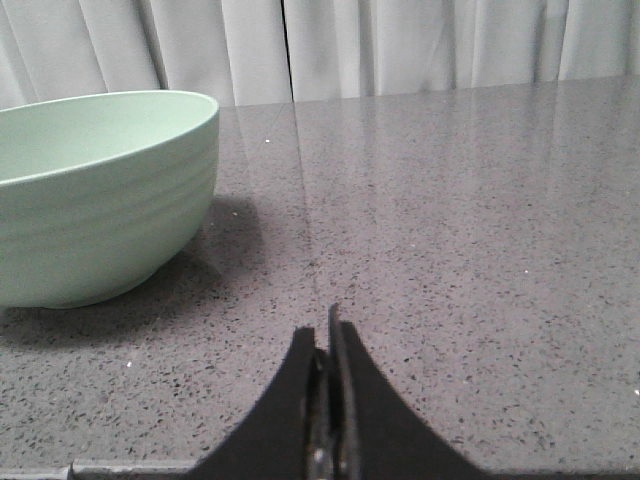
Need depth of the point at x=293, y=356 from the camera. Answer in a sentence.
Its depth is about 96 mm.
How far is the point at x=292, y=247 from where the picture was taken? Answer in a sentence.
The point at x=292, y=247 sits about 336 mm away.
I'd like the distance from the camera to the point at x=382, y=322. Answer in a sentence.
I'd say 254 mm.
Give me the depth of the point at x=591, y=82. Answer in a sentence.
The point at x=591, y=82 sits about 682 mm away.
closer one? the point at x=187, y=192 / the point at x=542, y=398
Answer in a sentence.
The closer one is the point at x=542, y=398.
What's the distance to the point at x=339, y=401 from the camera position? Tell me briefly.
Somewhere near 85 mm.
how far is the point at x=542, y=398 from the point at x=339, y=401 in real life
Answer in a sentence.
It comes to 151 mm.
